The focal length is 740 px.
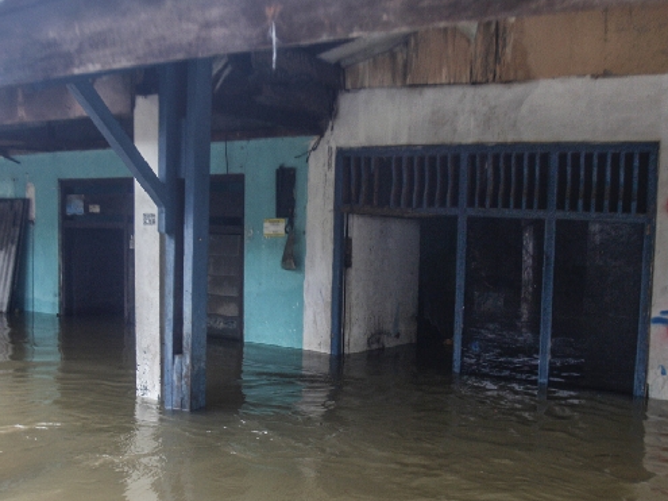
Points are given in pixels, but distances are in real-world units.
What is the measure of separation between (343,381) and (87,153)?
6.72 meters

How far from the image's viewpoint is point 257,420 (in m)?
5.82

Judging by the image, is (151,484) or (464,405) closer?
(151,484)

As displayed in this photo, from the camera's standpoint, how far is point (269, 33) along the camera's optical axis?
3.52 meters

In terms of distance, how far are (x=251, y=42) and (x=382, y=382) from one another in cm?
455

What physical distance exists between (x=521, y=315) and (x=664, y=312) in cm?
476

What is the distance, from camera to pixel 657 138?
6.89 metres

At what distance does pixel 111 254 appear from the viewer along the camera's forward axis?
1325 cm

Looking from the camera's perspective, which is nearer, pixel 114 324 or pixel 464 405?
pixel 464 405

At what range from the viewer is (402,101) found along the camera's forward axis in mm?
8282

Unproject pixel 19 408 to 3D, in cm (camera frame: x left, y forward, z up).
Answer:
(263, 603, -132)

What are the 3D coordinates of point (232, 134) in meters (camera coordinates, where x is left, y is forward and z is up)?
(1.31, 9.57, 1.48)

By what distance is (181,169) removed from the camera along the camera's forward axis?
5.95 meters

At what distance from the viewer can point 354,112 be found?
864 cm

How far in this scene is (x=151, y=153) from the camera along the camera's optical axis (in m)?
6.18

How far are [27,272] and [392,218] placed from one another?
23.1 feet

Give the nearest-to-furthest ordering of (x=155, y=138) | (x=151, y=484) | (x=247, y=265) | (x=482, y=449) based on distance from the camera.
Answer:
(x=151, y=484), (x=482, y=449), (x=155, y=138), (x=247, y=265)

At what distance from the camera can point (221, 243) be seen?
1032cm

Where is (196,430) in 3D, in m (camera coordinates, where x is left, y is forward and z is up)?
(1.04, 5.48, -1.36)

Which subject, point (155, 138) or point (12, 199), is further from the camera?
point (12, 199)

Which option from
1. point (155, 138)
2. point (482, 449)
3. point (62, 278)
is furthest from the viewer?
point (62, 278)

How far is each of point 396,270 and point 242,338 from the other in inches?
89.0

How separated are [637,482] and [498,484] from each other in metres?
0.90
